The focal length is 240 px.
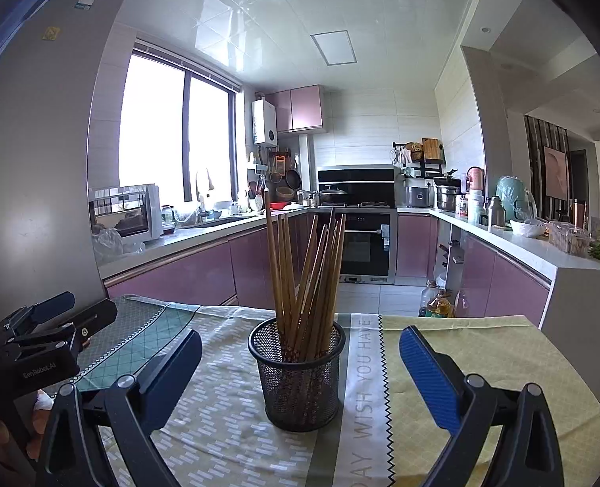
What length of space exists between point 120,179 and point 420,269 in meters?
2.67

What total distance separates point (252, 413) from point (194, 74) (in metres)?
2.46

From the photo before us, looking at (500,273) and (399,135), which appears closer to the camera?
(500,273)

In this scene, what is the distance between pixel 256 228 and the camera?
62.31 inches

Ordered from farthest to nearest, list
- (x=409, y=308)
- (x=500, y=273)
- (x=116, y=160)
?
(x=409, y=308) → (x=116, y=160) → (x=500, y=273)

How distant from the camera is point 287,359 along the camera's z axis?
0.741ft

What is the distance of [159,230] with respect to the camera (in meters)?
0.98

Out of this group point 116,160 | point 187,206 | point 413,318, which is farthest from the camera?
point 187,206

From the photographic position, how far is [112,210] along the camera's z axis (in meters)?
0.75

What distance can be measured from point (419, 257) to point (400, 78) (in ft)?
6.76

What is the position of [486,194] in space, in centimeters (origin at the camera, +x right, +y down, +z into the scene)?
(135.4, -39.2, 136.7)

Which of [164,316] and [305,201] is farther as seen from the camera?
[305,201]

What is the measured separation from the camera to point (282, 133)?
279.8 cm

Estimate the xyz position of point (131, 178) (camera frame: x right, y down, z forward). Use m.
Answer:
(-1.086, -0.446, 1.268)

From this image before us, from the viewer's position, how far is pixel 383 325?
1.221 ft

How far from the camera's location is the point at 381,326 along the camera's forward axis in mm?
372

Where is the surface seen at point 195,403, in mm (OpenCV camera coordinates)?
(-127, 190, 227)

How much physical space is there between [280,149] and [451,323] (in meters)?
3.03

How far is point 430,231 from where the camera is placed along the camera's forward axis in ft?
7.05

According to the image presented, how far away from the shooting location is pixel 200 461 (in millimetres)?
146

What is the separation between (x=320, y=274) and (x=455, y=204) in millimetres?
2041

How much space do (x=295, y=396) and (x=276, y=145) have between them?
9.584 feet

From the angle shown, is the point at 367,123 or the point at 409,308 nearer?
the point at 409,308
